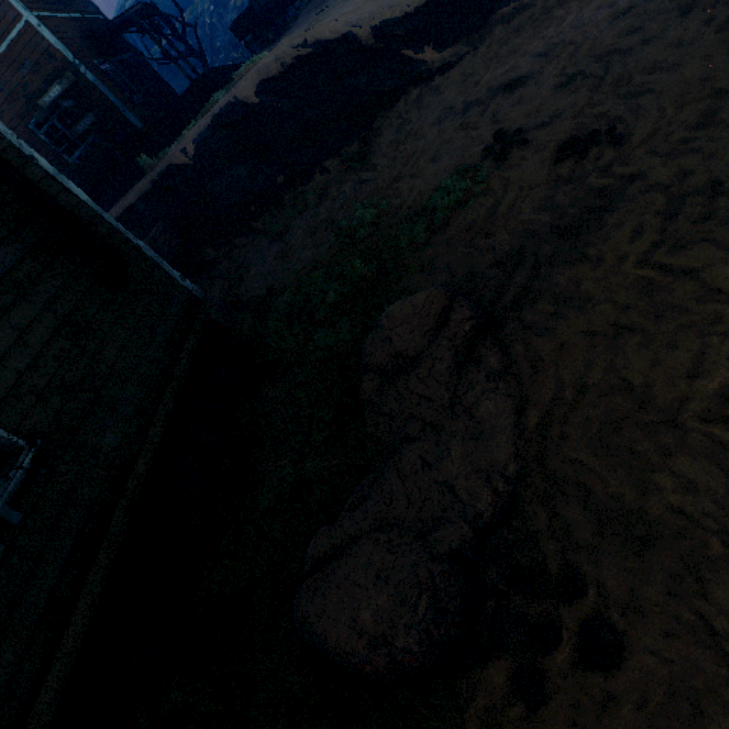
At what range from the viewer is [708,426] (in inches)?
104

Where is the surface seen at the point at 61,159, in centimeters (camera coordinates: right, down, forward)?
(-1039, -702, 1635)

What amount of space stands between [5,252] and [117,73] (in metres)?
16.7

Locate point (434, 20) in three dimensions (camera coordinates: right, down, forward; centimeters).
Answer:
(142, -705, 979)

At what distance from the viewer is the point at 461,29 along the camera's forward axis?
9.50 metres

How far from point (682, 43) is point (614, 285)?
11.3ft

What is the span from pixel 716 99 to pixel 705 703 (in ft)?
15.1

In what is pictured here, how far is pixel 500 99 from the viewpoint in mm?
7186

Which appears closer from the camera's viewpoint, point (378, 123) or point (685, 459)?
point (685, 459)

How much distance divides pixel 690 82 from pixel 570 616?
16.1 ft

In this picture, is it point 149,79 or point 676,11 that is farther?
point 149,79

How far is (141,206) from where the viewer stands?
41.5 ft

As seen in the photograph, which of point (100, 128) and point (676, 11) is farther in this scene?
point (100, 128)

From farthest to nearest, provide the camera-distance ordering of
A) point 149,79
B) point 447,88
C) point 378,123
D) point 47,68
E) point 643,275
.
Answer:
point 149,79 → point 47,68 → point 378,123 → point 447,88 → point 643,275

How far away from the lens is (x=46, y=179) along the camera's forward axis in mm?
5623

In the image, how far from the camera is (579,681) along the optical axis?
236 centimetres

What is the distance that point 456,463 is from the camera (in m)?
3.40

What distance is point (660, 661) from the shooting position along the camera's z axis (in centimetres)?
220

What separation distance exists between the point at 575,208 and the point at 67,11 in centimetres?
2087

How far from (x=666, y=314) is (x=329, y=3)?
1913cm

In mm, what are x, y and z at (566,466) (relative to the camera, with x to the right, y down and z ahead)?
(1253, 628, 3046)

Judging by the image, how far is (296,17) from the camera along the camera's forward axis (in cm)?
1953

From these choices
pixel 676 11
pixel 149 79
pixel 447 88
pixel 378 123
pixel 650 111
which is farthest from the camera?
pixel 149 79
